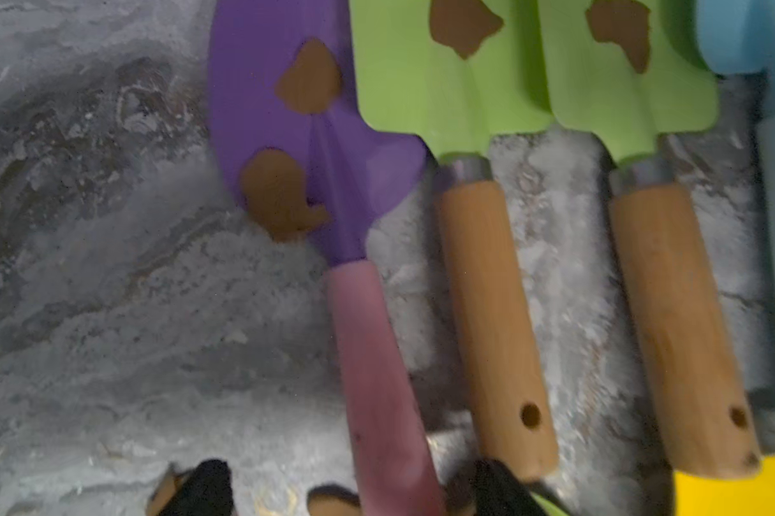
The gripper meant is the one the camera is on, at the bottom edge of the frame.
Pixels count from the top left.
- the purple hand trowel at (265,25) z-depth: 14.0 cm
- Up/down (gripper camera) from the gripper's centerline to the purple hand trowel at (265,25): up
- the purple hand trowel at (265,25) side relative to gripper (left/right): left
